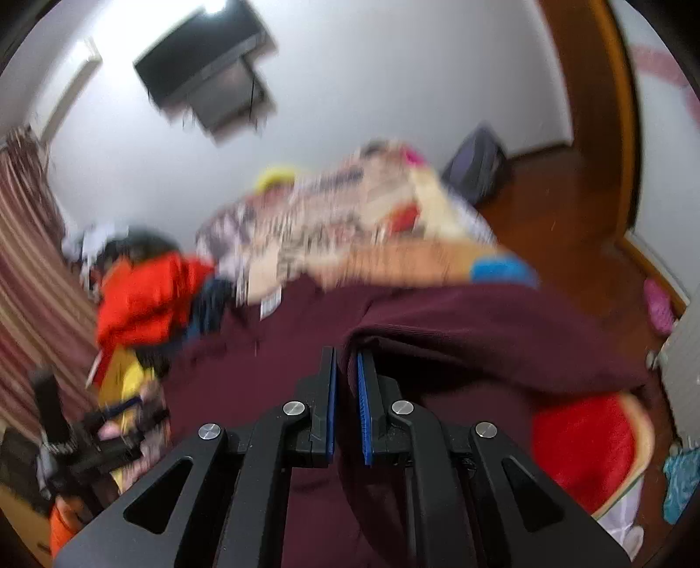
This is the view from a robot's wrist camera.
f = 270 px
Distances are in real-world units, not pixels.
Straight-line distance, the spot at pixel (326, 83) to the spot at pixel (140, 320): 136.6 cm.
The distance between the lens and the spot at pixel (140, 320) is 40.4 cm.
Of the spot at pixel (377, 68) and the spot at pixel (177, 378), the shallower in depth is the spot at pixel (177, 378).
Looking through the camera, the spot at pixel (431, 197) is about 62.7 cm away.
When the spot at pixel (467, 153) and the spot at pixel (281, 222) are compared by camera distance, the farther is the spot at pixel (467, 153).
Between the spot at pixel (467, 153) and the spot at pixel (431, 197), the distance is 82.7 cm.
The segment joining the spot at pixel (377, 68) and the spot at pixel (177, 378) has a length of 155.1 cm.
